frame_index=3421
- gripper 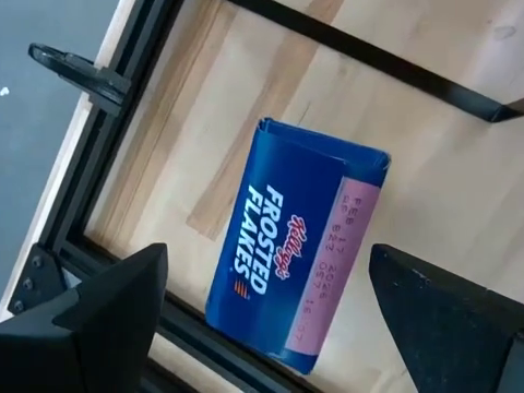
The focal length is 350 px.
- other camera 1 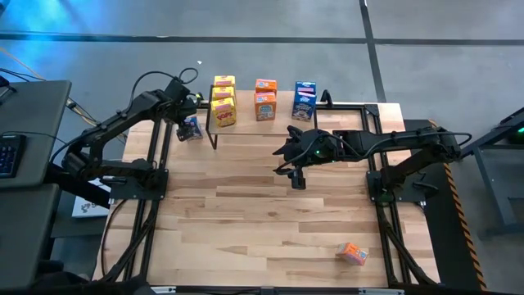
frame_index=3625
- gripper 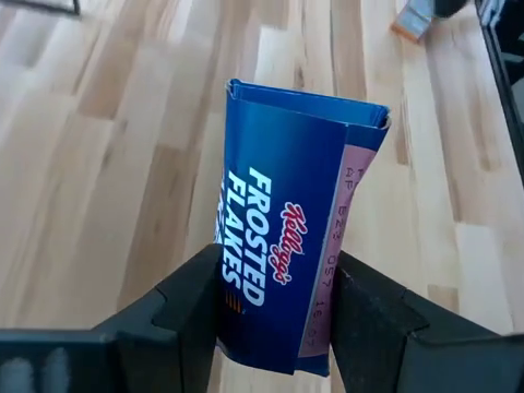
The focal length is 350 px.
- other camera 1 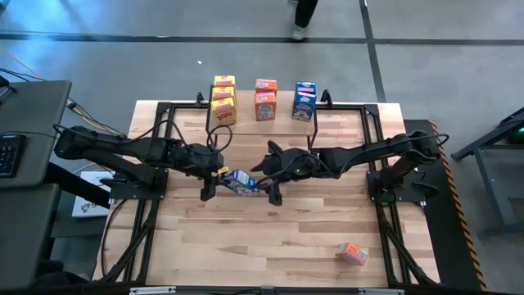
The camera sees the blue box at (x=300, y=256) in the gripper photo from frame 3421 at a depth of 4.0 inches.
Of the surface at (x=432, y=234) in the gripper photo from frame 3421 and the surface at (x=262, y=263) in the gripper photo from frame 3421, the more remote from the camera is the surface at (x=432, y=234) in the gripper photo from frame 3421.
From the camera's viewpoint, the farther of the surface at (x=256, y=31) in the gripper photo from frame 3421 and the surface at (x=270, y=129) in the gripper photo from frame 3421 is the surface at (x=256, y=31) in the gripper photo from frame 3421.
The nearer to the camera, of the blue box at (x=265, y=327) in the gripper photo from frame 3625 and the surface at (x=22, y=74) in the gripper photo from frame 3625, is the blue box at (x=265, y=327) in the gripper photo from frame 3625.
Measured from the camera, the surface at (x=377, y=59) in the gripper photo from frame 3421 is 8.3 inches away.
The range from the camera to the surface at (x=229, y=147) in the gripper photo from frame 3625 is 3.2 inches.
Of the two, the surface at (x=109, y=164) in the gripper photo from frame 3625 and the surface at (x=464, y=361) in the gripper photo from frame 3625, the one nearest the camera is the surface at (x=464, y=361) in the gripper photo from frame 3625.
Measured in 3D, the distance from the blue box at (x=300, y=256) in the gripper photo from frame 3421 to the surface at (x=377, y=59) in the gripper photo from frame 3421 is 6.2 inches.
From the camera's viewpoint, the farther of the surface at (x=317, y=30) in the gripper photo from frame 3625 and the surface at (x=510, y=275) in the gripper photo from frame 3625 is the surface at (x=317, y=30) in the gripper photo from frame 3625.
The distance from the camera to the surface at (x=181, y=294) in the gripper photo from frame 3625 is 2.8 inches.
